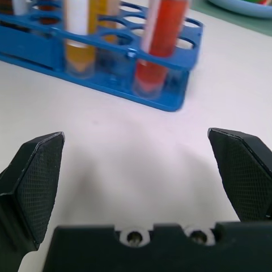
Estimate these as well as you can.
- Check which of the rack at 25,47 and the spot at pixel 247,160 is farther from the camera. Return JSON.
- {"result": "rack at 25,47"}
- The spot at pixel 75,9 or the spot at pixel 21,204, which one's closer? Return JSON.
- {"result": "spot at pixel 21,204"}
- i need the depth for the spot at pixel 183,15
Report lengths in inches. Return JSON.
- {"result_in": 6.5}
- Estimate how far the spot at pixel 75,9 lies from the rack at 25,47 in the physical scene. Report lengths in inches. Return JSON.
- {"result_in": 2.5}
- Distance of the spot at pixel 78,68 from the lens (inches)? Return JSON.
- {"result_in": 8.1}
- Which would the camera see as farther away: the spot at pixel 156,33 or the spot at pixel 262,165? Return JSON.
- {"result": "spot at pixel 156,33"}
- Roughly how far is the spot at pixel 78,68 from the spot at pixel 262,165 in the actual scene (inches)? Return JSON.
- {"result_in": 7.1}
